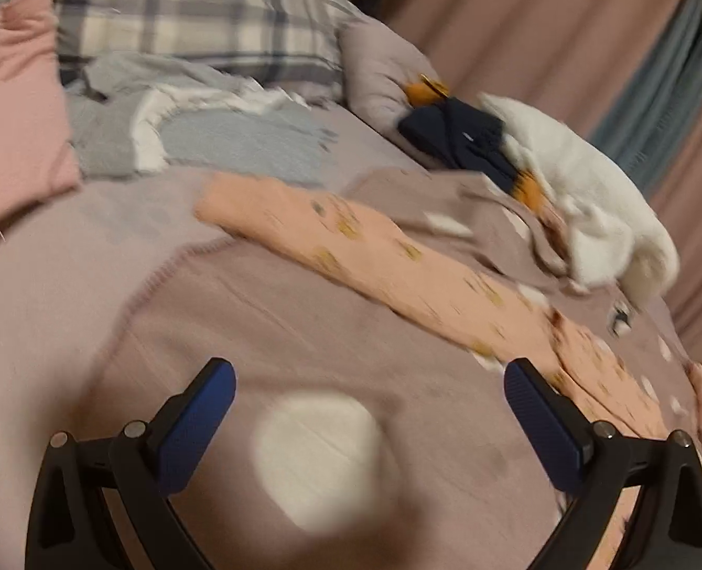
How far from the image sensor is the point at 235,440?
10.7cm

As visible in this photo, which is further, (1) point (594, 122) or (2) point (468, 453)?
(1) point (594, 122)

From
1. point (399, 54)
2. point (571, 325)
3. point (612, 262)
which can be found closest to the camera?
point (571, 325)

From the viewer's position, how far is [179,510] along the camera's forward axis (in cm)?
7.7

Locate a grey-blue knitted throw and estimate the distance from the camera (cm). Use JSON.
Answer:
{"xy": [237, 142], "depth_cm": 26.1}

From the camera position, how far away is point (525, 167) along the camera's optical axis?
0.529 meters

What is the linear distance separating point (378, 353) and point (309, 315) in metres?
0.044

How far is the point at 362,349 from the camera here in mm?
175

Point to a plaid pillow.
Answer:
[190,16]

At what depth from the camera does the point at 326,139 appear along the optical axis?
1.162 ft

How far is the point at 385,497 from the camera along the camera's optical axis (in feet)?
0.380

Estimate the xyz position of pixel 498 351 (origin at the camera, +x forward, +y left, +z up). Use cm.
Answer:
(23.6, -11.8, -5.5)

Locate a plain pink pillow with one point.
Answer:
[1, 100]

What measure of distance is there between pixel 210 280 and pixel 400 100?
610 mm

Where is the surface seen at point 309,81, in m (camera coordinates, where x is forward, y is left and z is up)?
(0.437, 0.072, 0.322)

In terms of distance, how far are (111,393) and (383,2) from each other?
1.573 m

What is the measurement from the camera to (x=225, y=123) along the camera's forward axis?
0.265 m

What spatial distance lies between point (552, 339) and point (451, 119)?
0.446 meters

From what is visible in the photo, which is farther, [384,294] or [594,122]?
[594,122]

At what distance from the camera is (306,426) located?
0.415 feet
